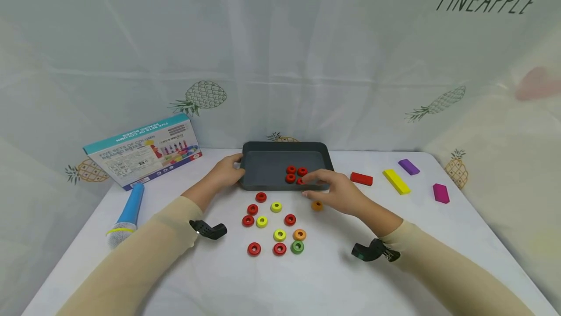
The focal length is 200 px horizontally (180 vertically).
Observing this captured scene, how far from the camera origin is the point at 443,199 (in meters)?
0.561

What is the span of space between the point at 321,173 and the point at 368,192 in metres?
0.230

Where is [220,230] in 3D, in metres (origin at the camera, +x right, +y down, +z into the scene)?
(-0.124, 0.167, 0.412)

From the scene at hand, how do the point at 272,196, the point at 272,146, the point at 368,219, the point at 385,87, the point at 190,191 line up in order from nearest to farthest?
the point at 368,219 → the point at 190,191 → the point at 385,87 → the point at 272,196 → the point at 272,146

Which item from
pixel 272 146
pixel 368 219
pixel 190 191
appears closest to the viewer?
pixel 368 219

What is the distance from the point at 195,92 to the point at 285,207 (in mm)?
385

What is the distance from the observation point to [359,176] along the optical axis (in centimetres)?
60.3

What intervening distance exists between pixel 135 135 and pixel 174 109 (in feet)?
0.381

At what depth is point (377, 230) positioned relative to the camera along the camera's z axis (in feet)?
1.210

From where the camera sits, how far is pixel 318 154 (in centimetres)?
65.9

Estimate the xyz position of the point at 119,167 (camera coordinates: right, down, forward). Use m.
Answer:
(-0.381, 0.026, 0.474)

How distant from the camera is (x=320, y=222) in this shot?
0.498m

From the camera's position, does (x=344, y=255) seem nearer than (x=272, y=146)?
Yes

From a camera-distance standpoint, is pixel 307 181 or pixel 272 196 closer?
pixel 307 181

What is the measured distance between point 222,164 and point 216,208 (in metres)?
0.127

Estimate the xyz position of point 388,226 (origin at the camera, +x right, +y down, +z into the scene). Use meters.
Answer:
(0.194, 0.136, 0.357)

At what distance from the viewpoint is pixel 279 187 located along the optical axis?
0.571 m

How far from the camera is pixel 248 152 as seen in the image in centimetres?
65.9

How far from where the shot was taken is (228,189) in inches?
21.47

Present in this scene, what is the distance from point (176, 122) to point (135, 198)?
23.4cm

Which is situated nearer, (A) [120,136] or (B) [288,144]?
(A) [120,136]

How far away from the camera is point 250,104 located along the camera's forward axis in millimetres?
499

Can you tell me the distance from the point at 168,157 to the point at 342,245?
0.513 metres
